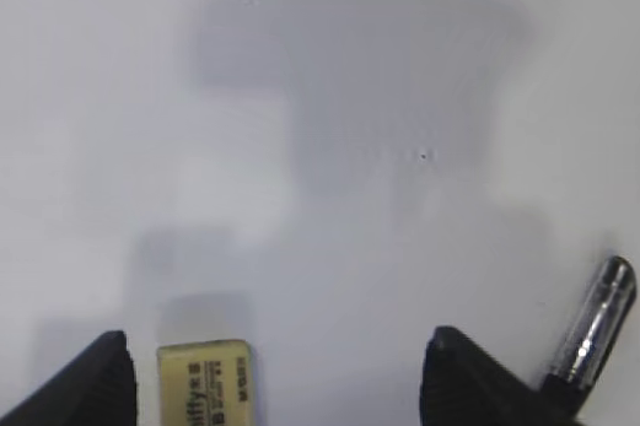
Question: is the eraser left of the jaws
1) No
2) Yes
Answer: 2

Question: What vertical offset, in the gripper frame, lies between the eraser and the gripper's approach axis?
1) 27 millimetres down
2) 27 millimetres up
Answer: 1

